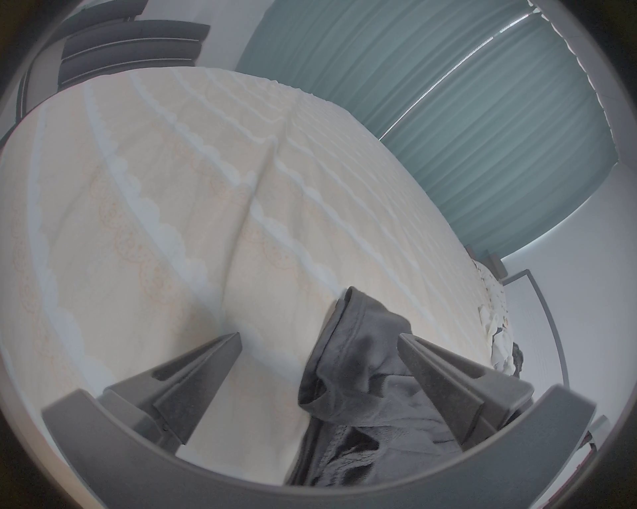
point <438, 156> depth (from camera) ... 108.5 cm
range point <454, 172> to point <272, 200> ... 162.3 cm
Euclidean distance point <165, 310> to point <230, 220> ... 6.9 cm
point <445, 129> z-depth ... 93.3 cm
distance point <187, 206> to point <438, 156> ... 163.0 cm
point <230, 220> vs point <454, 172> nearer ... point <230, 220>
depth of point <165, 310> ... 6.5 cm
camera-to-point <187, 206> distance ... 9.7 cm
